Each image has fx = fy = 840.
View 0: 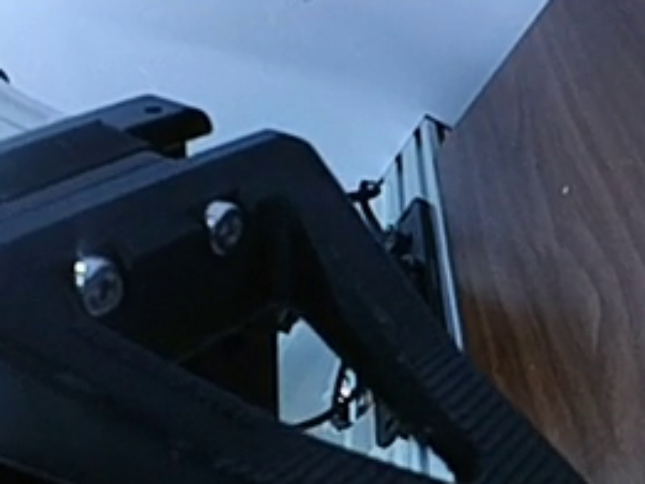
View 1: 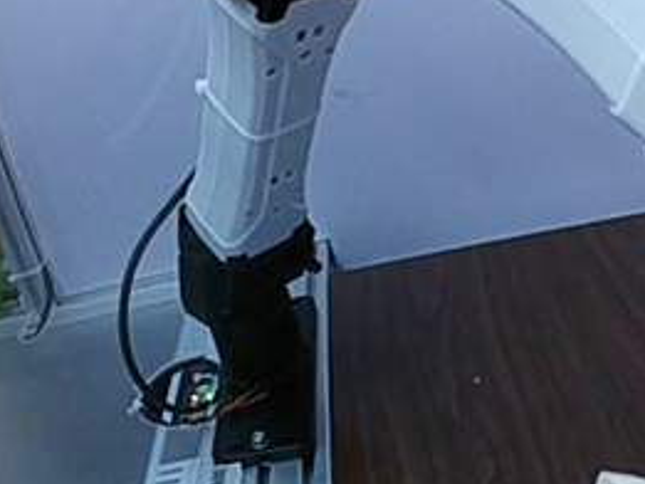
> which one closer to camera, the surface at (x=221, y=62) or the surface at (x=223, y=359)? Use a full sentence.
Looking at the surface at (x=221, y=62) and the surface at (x=223, y=359), what sits nearer the lens is the surface at (x=221, y=62).
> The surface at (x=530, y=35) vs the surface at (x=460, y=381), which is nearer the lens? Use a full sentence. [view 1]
Out of the surface at (x=530, y=35) and the surface at (x=460, y=381), closest to the camera is the surface at (x=460, y=381).
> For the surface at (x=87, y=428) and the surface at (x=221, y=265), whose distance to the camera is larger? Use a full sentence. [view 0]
Between the surface at (x=87, y=428) and the surface at (x=221, y=265), the one lying at greater depth is the surface at (x=221, y=265).
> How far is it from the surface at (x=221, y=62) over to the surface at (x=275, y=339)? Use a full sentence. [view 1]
distance from the surface at (x=221, y=62) to the surface at (x=275, y=339) is roughly 22.7 cm
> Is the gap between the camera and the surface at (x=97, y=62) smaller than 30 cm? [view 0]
No.
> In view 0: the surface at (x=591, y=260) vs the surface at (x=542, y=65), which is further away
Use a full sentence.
Of the surface at (x=591, y=260) and the surface at (x=542, y=65), the camera is farther from the surface at (x=542, y=65).
